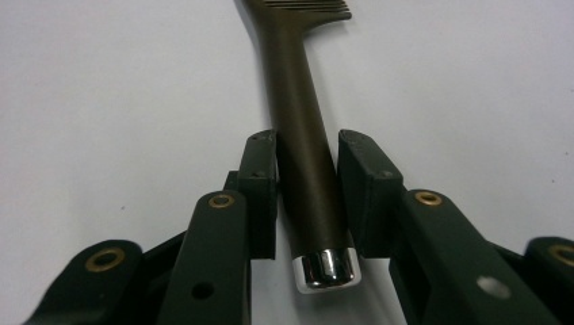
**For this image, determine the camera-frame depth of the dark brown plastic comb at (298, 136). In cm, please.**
9.5 cm

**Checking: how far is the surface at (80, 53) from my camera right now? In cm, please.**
13.6 cm

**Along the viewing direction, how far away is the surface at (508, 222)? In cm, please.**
10.5 cm

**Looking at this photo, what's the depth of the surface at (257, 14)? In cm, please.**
13.0 cm

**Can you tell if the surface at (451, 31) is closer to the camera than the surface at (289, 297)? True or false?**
false

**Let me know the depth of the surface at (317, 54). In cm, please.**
13.6 cm

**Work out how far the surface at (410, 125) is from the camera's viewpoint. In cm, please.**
12.1 cm

